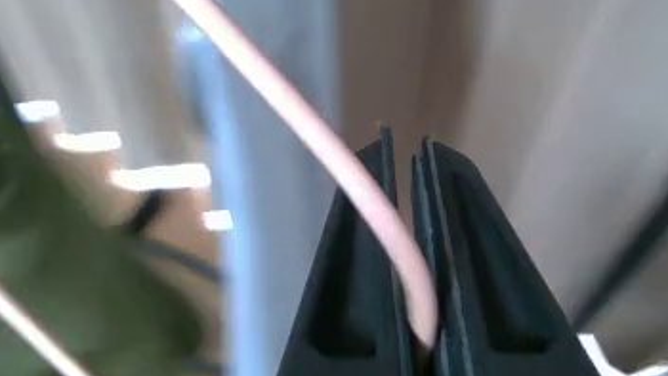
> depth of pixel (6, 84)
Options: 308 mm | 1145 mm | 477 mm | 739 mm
1145 mm
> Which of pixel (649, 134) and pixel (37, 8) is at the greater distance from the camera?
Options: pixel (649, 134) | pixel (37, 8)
pixel (37, 8)
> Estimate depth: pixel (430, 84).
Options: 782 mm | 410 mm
782 mm
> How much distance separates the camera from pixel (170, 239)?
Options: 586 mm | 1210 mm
1210 mm
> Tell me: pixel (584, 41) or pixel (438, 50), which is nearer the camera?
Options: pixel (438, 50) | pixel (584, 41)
pixel (584, 41)
